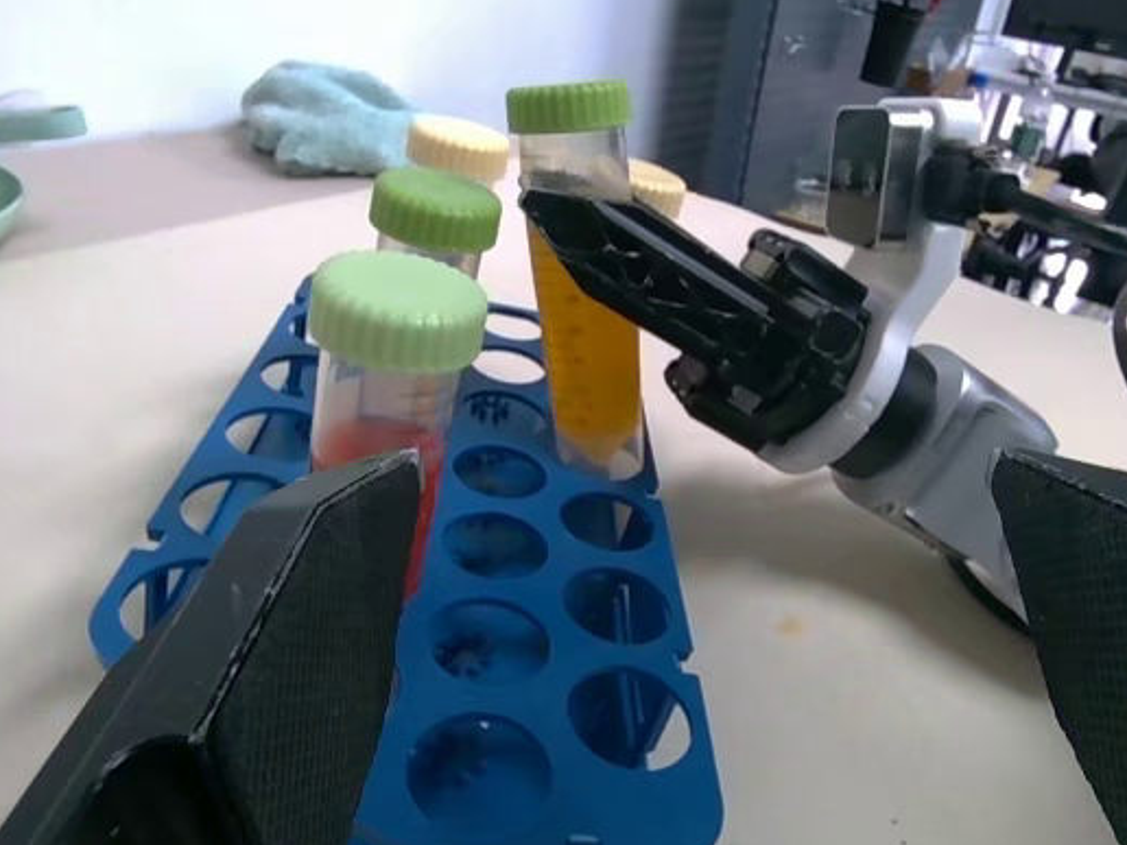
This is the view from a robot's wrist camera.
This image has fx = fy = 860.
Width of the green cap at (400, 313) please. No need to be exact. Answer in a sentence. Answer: The real-world width of the green cap at (400, 313) is close to 3 cm.
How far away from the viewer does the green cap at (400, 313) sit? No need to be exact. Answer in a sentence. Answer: The estimated depth of the green cap at (400, 313) from the camera is 16 cm.
